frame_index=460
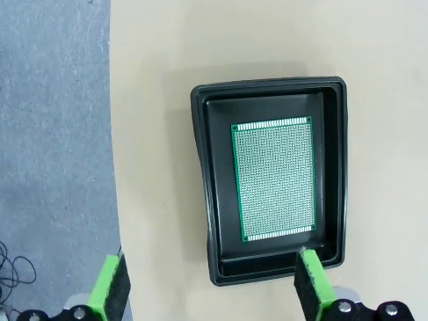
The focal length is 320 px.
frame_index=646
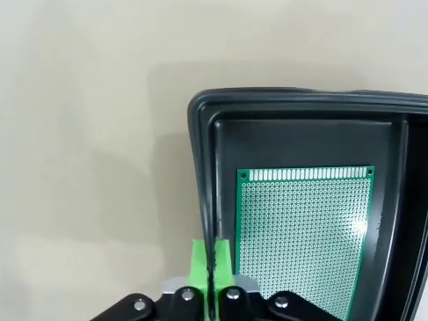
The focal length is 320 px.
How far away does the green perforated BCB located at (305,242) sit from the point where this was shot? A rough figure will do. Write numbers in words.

One hundred seventy-two millimetres

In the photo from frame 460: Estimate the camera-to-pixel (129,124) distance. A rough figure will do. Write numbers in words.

Two hundred eighty-six millimetres

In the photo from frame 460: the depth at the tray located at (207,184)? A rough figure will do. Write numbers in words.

Two hundred seventy-two millimetres

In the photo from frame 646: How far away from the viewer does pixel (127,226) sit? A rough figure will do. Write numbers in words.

One hundred sixty-four millimetres

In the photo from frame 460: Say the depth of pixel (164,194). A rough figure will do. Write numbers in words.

Three hundred two millimetres

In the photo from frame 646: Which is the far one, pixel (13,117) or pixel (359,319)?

Pixel (359,319)

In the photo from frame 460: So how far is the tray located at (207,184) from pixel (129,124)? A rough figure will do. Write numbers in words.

Ninety-two millimetres

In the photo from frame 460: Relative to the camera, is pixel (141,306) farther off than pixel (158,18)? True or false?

True

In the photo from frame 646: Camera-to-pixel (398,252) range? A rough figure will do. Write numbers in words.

One hundred seventy-two millimetres

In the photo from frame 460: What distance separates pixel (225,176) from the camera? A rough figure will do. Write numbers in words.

Three hundred one millimetres

